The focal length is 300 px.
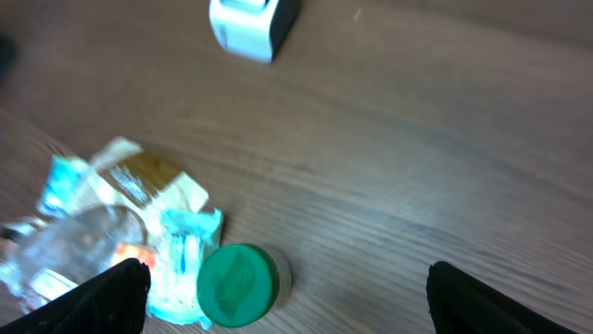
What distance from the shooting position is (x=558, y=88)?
31.8cm

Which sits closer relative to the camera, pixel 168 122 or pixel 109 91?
pixel 168 122

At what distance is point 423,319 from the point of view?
28.1cm

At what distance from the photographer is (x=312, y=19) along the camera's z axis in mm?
408

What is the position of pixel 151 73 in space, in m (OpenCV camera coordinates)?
(-0.208, -0.134, 0.436)

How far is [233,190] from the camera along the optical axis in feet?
1.171

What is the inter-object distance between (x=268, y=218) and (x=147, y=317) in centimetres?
17.4

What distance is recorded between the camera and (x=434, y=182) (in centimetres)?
31.6

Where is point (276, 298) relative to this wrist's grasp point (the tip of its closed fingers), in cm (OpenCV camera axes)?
(-1.4, 7.7, 15.7)

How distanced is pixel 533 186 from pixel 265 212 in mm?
276

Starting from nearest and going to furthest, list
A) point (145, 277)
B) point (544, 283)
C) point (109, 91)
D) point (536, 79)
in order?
point (145, 277) < point (544, 283) < point (536, 79) < point (109, 91)

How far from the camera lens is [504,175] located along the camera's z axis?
11.96 inches

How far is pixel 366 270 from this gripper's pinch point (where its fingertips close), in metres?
0.233

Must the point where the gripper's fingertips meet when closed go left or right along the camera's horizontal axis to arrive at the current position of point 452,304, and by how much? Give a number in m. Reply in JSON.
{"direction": "right", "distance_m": 0.044}

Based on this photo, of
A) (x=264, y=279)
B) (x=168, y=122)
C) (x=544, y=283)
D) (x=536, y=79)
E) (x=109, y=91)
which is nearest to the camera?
(x=264, y=279)

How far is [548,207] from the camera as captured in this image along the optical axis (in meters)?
0.288

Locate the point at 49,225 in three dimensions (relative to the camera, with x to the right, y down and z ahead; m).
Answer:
(-0.267, 0.066, 0.326)

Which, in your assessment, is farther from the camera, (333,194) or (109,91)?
(109,91)

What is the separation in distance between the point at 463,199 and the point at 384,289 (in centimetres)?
12.1

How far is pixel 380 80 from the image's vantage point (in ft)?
1.187

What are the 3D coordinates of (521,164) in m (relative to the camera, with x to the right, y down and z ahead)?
(0.232, -0.001, 0.304)

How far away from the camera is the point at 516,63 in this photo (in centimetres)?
33.5

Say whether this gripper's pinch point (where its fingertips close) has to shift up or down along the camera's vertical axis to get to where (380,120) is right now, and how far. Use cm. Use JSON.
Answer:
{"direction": "up", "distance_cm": 8.7}

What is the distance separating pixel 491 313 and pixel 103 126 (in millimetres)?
485

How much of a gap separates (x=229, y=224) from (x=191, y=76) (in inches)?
8.54

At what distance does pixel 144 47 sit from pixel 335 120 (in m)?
0.320

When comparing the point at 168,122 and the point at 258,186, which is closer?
the point at 258,186
